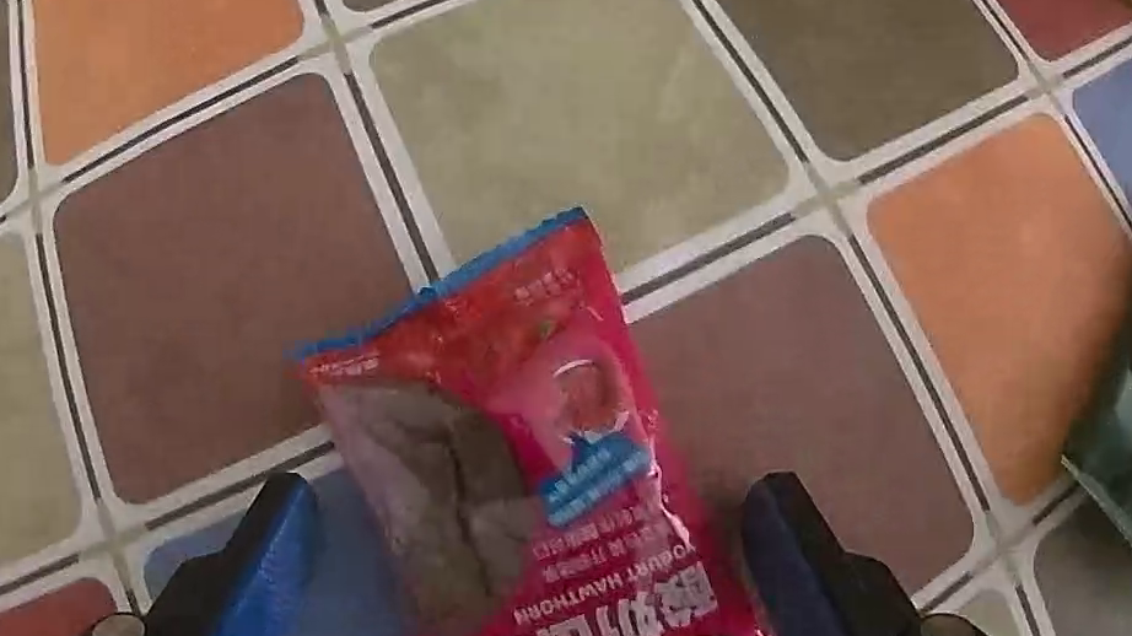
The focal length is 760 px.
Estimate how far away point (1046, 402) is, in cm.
12.4
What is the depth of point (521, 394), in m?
0.111
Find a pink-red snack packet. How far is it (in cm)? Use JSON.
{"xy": [585, 612], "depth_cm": 10.2}
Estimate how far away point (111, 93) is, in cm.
14.6
